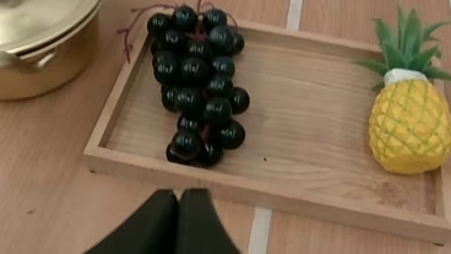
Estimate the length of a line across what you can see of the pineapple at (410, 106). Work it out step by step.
True size ≈ 12.6 cm
Edges: (402, 11), (416, 172)
Size in the image = √((416 − 402)² + (172 − 11)²) = 162 px
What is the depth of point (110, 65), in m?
0.419
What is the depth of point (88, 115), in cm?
38.5
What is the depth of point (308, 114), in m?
0.385
